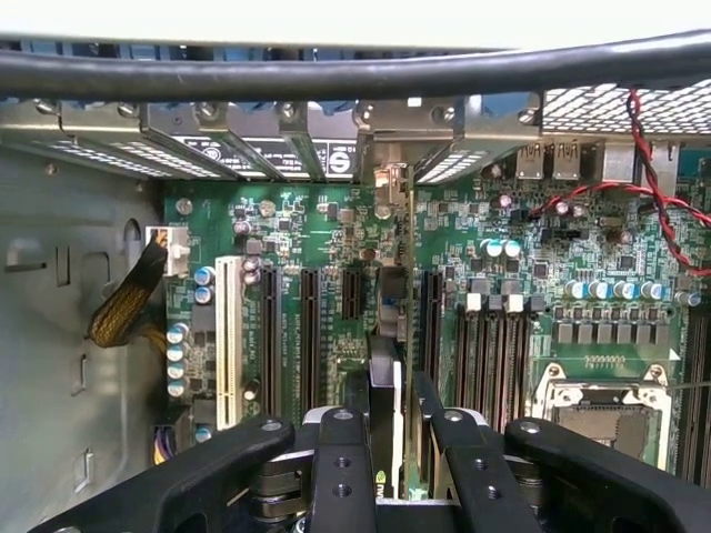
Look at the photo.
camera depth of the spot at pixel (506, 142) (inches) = 4.6
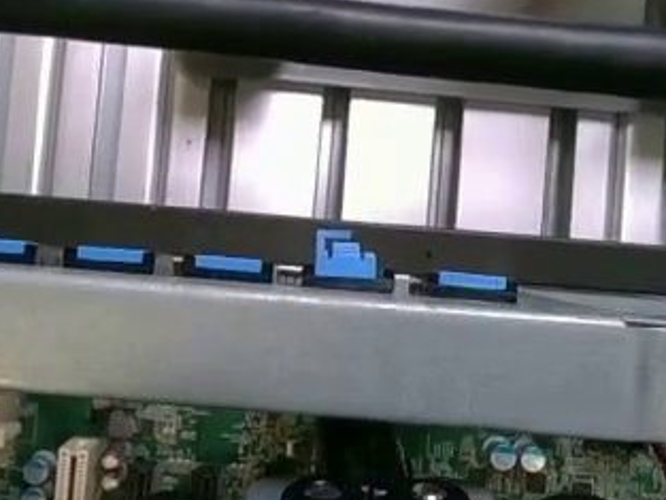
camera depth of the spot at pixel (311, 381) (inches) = 4.6
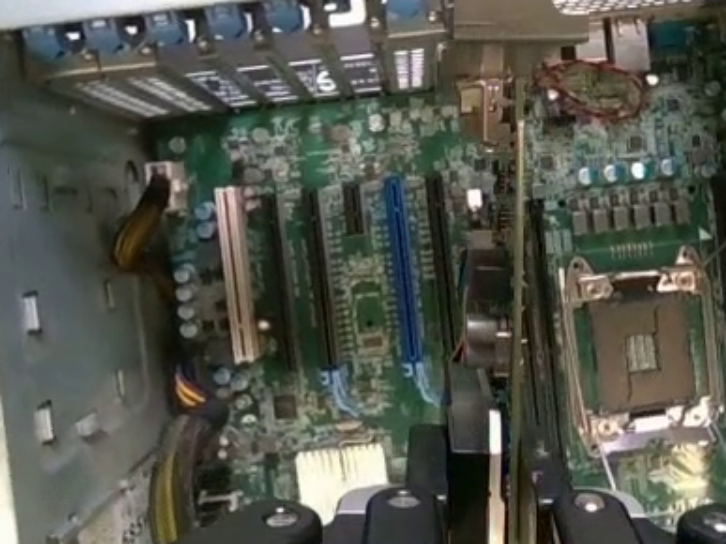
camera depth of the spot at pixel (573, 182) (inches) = 14.3
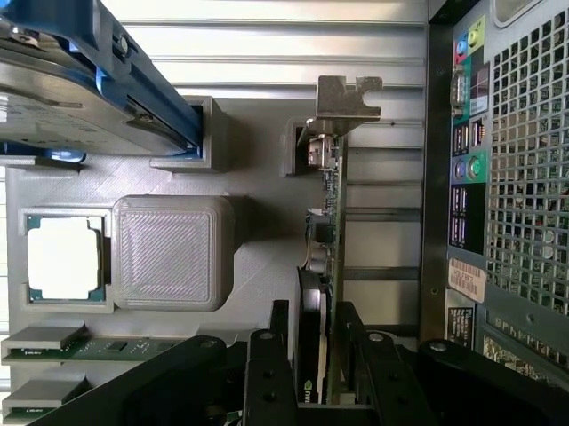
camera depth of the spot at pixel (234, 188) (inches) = 8.8
